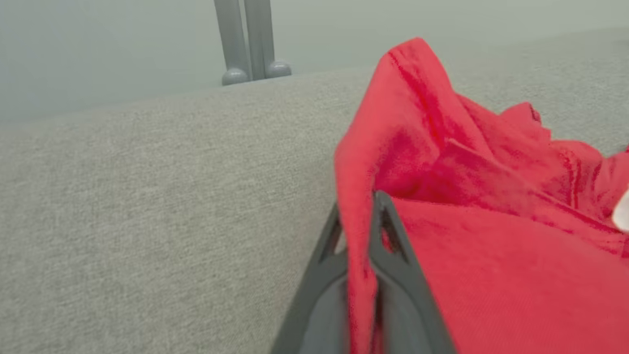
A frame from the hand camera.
> In this picture, how far from the camera is pixel x=302, y=92 (cm)?
31.6
> I want to know how far pixel x=67, y=54 is from pixel x=293, y=239. Answer in cm.
49.5
> Please report the distance between the lens and pixel x=50, y=210. Answer in cm.
21.0
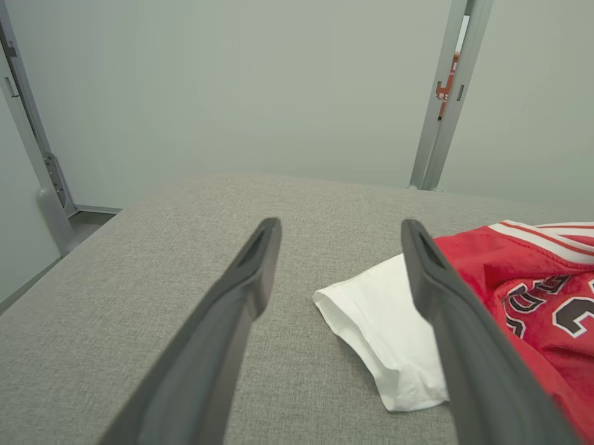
> In this picture, how far from the camera is pixel x=592, y=45 (cm)?
53.5
> I want to know how far pixel x=415, y=96 is from pixel x=348, y=296. Answer in cm.
58.7
> Please report the distance between the lens and pixel x=189, y=42. Answer in cm.
66.6
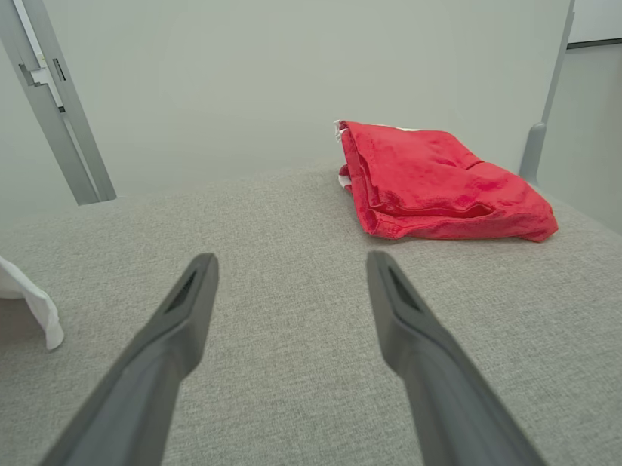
> In this picture, how far from the camera is pixel x=530, y=14 (cm)?
75.0
> I want to know how far pixel x=6, y=375 is from pixel x=100, y=357. Answer in cm.
5.8
> Please report the distance between the lens and pixel x=542, y=391. Answer in cm.
20.2
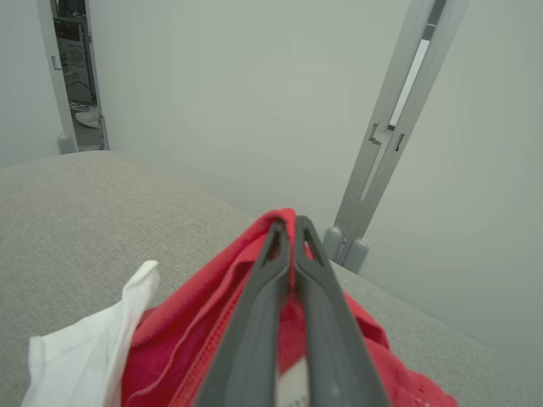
> In this picture, how far from the camera is pixel x=44, y=211 (cm)?
36.8
> I want to know how far pixel x=44, y=211 is from pixel x=179, y=97. Answer in cm.
52.1
> Please report the distance between the lens and pixel x=179, y=97. Answer in cm.
78.7
